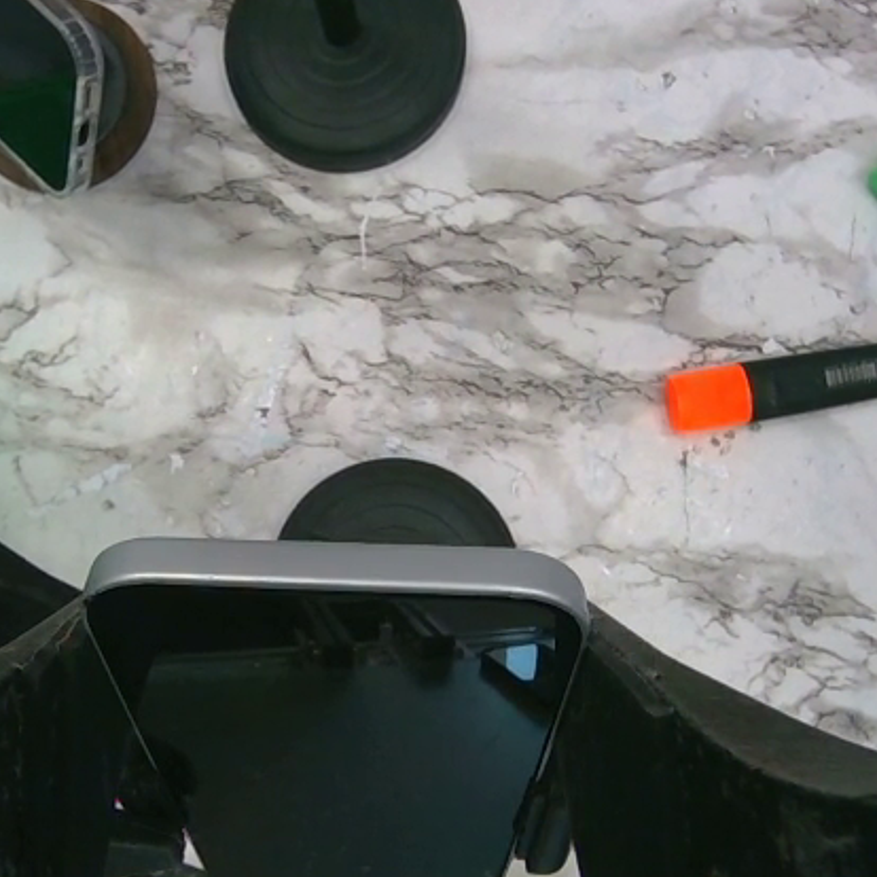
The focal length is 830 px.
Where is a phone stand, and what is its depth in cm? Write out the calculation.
Location: (344, 75)
Edge pixels: (229, 80), (460, 80)
Size in the image = 460 - 229 = 231 px
True size: about 10.7 cm
Depth = focal length * true size / size in the image = 830 * 10.7 / 231 = 38.4 cm
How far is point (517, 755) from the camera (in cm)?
13.8
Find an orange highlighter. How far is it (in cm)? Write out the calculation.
Location: (780, 386)
Edge pixels: (782, 357), (792, 414)
Size in the image = sqrt((792 - 782)^2 + (414 - 357)^2) = 58 px
True size: about 2.5 cm
Depth = focal length * true size / size in the image = 830 * 2.5 / 58 = 35.8 cm
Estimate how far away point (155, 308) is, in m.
0.39
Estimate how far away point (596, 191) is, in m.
0.38
